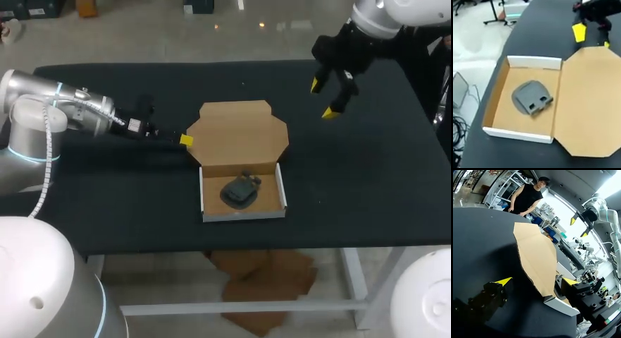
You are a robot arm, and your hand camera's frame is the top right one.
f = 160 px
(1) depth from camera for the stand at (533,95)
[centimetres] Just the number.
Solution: 35.1
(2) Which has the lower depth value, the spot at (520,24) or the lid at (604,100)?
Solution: lid at (604,100)
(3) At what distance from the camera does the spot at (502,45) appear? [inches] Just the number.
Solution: 66.5
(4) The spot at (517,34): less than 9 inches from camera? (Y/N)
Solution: N
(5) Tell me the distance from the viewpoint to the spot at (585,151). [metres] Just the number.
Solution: 0.226
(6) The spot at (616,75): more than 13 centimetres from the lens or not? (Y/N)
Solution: Y
